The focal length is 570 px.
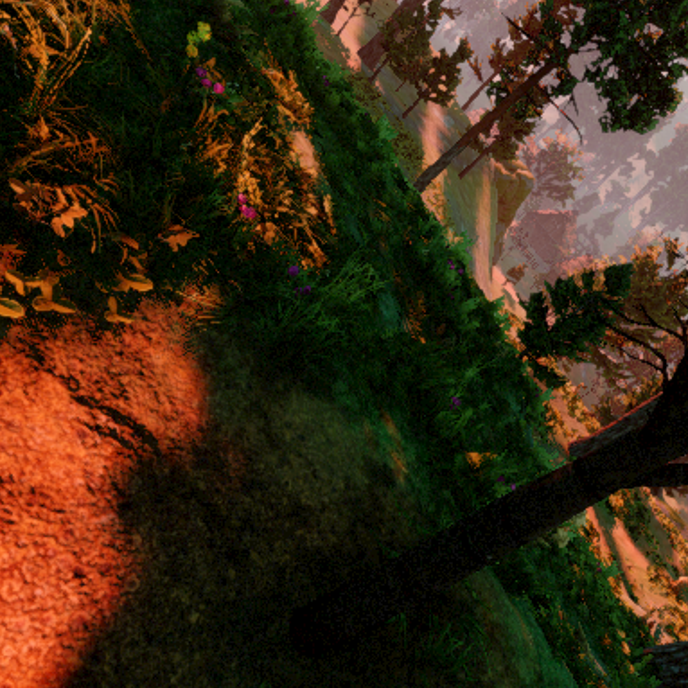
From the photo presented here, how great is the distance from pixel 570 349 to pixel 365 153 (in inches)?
608

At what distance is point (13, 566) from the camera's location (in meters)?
1.66

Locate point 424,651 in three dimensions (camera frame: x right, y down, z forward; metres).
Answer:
(0.35, 1.27, 2.33)

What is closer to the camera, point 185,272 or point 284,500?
point 284,500

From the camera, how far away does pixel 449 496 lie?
352 cm

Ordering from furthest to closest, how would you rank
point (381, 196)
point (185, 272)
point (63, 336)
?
point (381, 196) → point (185, 272) → point (63, 336)

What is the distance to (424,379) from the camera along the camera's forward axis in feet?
12.7

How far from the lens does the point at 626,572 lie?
52.8 ft

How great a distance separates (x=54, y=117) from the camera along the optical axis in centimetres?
232

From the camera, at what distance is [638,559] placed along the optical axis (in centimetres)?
1724

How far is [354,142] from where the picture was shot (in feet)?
19.1

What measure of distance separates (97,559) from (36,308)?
81 cm

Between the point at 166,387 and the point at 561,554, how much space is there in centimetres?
568

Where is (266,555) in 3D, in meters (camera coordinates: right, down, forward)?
(-0.26, 0.77, 2.15)

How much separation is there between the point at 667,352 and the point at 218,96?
75510mm

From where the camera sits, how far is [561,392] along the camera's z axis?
22028mm

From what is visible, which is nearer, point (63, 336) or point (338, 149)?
point (63, 336)

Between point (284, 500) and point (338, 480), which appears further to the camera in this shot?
point (338, 480)

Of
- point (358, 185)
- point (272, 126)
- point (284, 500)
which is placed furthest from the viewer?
point (358, 185)

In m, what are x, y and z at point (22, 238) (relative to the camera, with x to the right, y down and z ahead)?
(-1.04, -0.35, 2.10)

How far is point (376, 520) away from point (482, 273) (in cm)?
4316

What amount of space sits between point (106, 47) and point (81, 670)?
236 cm

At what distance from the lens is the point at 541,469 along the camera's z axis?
7090 millimetres
